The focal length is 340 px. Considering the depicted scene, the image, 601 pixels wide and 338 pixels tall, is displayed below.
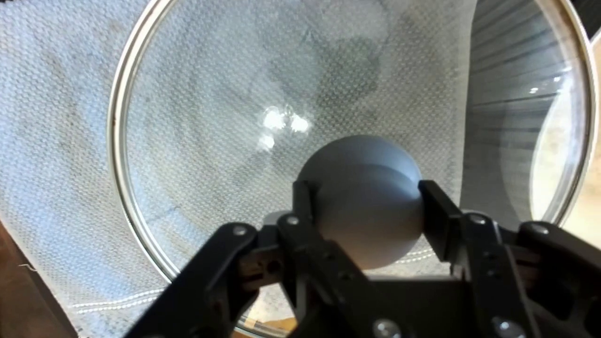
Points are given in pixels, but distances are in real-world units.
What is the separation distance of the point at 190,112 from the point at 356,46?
0.454ft

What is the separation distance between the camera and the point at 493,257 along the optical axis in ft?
0.317

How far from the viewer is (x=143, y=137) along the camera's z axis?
0.283 m

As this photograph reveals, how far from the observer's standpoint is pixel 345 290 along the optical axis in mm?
82

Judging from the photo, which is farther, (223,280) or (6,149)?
(6,149)

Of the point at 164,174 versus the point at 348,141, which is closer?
the point at 348,141

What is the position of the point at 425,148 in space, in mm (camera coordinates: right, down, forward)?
(103, -19, 290)

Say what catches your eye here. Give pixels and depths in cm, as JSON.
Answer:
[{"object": "round grey knob", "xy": [365, 176], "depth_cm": 14.3}]

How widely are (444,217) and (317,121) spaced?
16.1cm

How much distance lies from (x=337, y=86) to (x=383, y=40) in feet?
0.151

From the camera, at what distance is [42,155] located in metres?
0.289

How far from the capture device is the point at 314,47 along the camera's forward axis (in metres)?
0.255

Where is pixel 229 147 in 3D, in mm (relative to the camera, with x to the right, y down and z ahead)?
(-61, -19, 288)

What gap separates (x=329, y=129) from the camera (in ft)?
0.926

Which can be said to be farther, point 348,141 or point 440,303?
point 348,141

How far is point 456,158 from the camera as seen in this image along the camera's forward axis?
0.292m

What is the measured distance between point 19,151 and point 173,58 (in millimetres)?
158

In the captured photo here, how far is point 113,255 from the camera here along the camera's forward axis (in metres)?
0.337
